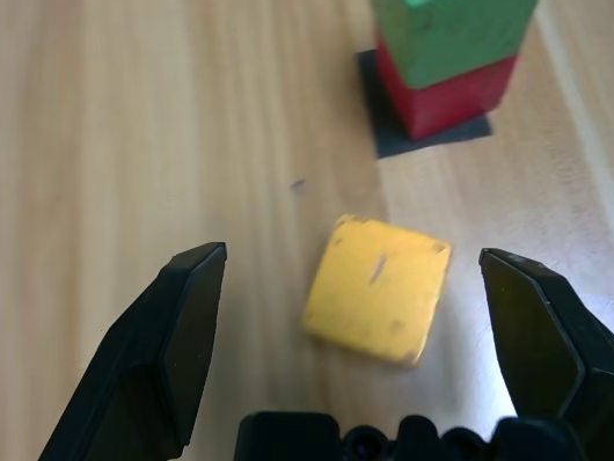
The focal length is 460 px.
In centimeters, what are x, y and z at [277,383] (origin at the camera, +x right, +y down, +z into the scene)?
(-1.1, 5.7, 17.0)

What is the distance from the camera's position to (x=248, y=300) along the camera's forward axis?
18.2 centimetres

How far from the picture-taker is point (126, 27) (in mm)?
242

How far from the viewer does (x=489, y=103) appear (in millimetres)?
179

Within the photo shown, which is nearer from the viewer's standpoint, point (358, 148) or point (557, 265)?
point (557, 265)

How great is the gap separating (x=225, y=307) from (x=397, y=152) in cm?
9.4

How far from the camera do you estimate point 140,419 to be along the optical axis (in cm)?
7.8

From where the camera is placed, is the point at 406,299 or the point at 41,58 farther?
the point at 41,58

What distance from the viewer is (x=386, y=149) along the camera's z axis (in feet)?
0.622

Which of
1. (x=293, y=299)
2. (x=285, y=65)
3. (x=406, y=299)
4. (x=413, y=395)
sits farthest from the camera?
(x=285, y=65)

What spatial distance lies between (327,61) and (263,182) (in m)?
0.064

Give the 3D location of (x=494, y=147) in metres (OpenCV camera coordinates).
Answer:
(0.075, -0.033, 0.180)

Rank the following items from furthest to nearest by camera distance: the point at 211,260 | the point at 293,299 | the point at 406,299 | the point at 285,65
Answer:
the point at 285,65 → the point at 293,299 → the point at 406,299 → the point at 211,260

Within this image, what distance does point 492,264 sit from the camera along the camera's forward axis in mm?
113

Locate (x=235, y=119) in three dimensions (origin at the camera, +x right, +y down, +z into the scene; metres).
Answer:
(-0.032, -0.050, 0.210)

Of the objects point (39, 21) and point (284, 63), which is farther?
point (39, 21)

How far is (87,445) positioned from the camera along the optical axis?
0.063m

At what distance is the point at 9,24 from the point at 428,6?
0.814 feet

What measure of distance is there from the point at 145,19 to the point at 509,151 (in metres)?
0.192

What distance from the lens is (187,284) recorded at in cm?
9.5

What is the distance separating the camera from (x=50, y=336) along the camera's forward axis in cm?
19.5

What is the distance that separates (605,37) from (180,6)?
0.654ft

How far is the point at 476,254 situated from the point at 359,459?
12.3 centimetres
